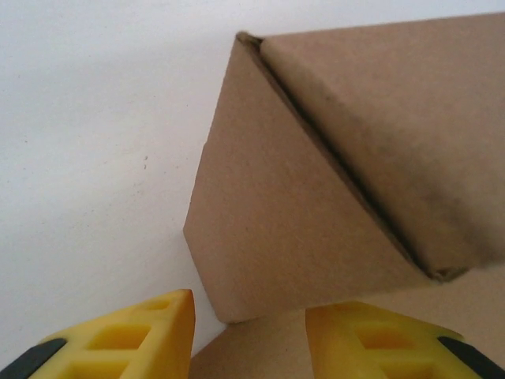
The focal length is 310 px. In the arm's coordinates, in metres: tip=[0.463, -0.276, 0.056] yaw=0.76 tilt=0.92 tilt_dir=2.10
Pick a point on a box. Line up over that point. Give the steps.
Box: at (349, 181)
Going straight down, the gripper lands at: (256, 304)
Gap right in the picture ≈ -0.005 m (as if seen from straight overhead; perspective puts the point's pixel right of the landing spot)
Gap up in the picture ≈ 0.010 m
Picture right, in the arm's axes = (cos(yaw), sin(yaw)) = (cos(0.76), sin(0.76)) = (0.725, 0.689)
Picture up, in the arm's axes = (-sin(yaw), cos(yaw)) = (-0.689, 0.725)
Move = gap right × picture right + gap up × picture up = -0.005 × (0.725, 0.689) + 0.010 × (-0.689, 0.725) = (-0.011, 0.004) m
Goal = tip + move = (0.463, -0.276) + (-0.011, 0.004) = (0.452, -0.272) m
Distance to move = √((-0.011)² + 0.004²) = 0.012 m
Lined up before the move (within 0.02 m)? 0.012 < 0.02, so yes
